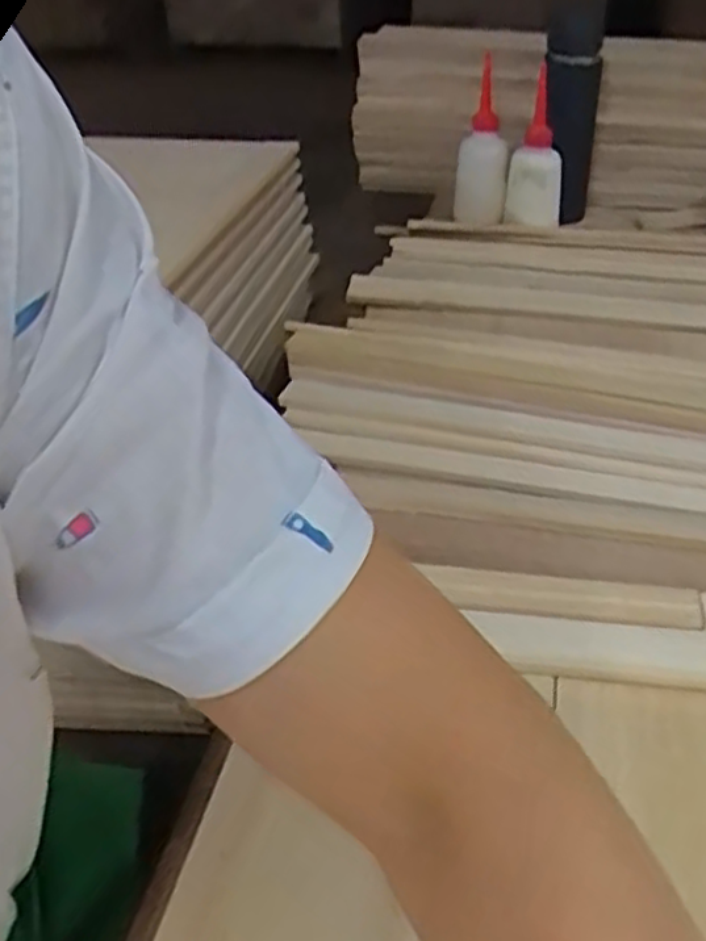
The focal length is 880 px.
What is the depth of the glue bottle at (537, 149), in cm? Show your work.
Edge pixels: (542, 61), (532, 227)
True size ≈ 18.6 cm
Size in the image = √((542 - 532)² + (227 - 61)²) = 166 px
Distance from the camera = focal length × true size / size in the image = 880 × 18.6 / 166 = 98.6 cm
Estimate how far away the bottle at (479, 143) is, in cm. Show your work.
Edge pixels: (489, 52), (474, 228)
True size ≈ 20.7 cm
Size in the image = √((489 - 474)² + (228 - 52)²) = 177 px
Distance from the camera = focal length × true size / size in the image = 880 × 20.7 / 177 = 102.9 cm
